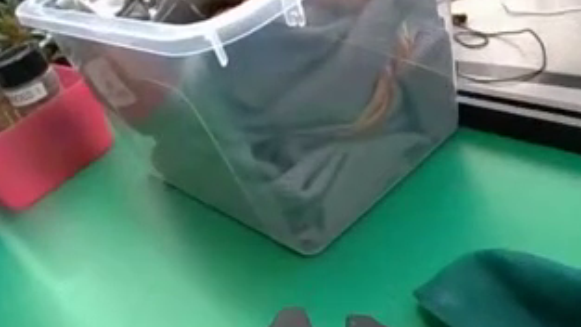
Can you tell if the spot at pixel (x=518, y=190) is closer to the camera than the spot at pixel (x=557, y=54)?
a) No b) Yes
b
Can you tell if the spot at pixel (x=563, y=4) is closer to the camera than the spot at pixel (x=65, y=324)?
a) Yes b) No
b
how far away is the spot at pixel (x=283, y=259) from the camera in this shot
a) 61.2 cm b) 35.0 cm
b
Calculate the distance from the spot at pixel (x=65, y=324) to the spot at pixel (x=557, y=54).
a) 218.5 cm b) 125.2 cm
a
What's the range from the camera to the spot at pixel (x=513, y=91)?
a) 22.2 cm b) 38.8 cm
b
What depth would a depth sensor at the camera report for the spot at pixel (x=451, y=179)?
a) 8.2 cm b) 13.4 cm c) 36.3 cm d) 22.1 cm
c
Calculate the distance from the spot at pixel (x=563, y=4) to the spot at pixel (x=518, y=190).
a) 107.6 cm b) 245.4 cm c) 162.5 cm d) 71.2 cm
b
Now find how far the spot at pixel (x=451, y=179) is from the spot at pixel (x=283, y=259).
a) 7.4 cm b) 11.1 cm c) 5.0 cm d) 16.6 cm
b
